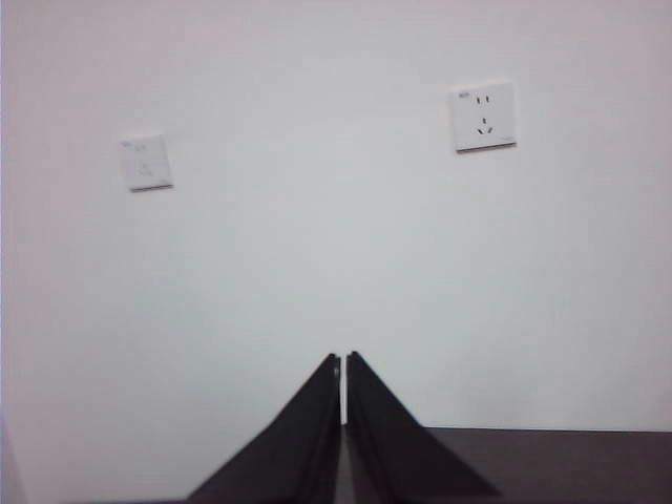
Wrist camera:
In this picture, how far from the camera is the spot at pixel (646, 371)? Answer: The spot at pixel (646, 371) sits about 29.6 inches away.
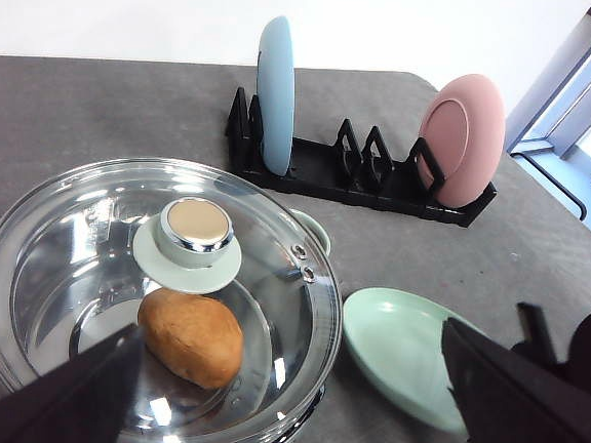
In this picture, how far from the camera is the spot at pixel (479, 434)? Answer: The spot at pixel (479, 434) sits about 4.2 inches away.
